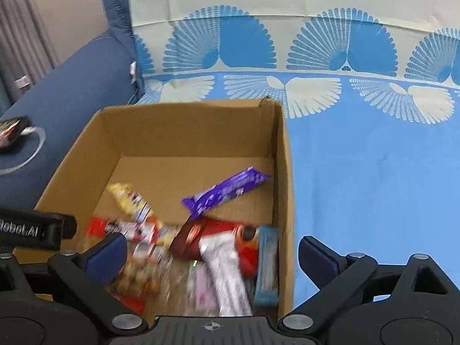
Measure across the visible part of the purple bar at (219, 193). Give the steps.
True span ≈ 11.3 cm
Opposite edges: (188, 209), (263, 173)
Span in pixels = √((263 - 188)² + (209 - 173)²) = 83 px
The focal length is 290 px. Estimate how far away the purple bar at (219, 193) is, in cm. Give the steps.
Depth = focal length × true span / span in pixels = 290 × 11.3 / 83 = 39.5 cm
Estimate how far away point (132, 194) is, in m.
0.393
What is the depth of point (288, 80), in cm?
63.1
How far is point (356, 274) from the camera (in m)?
0.076
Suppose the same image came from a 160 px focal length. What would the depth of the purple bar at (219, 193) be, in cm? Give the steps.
Depth = focal length × true span / span in pixels = 160 × 11.3 / 83 = 21.8 cm
